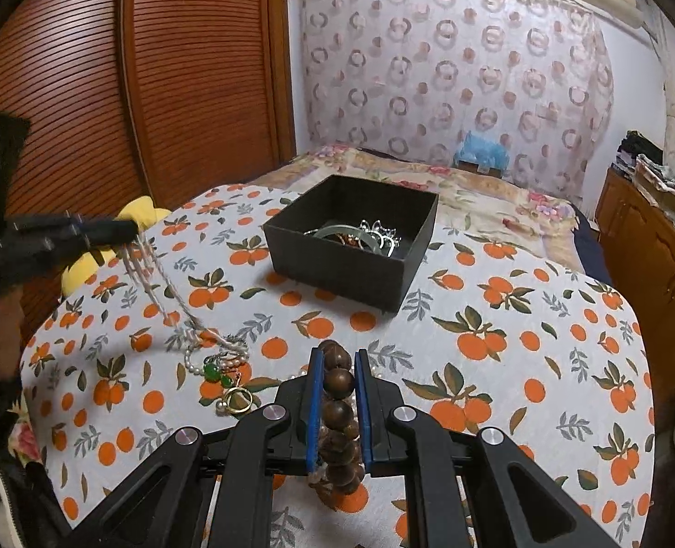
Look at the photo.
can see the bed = yes
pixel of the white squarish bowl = no white squarish bowl visible
